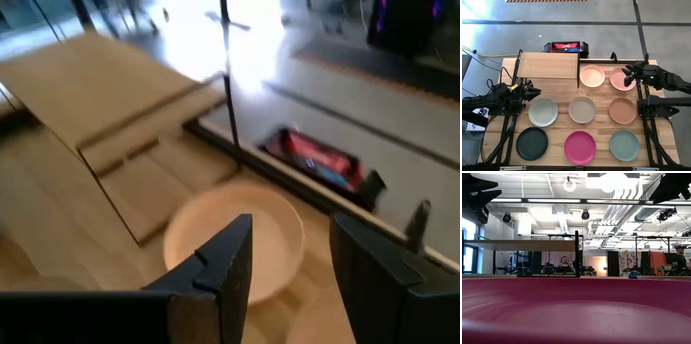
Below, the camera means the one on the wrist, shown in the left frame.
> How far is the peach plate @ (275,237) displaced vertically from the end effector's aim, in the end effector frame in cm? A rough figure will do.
18 down
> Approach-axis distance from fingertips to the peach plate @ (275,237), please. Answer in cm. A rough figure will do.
28
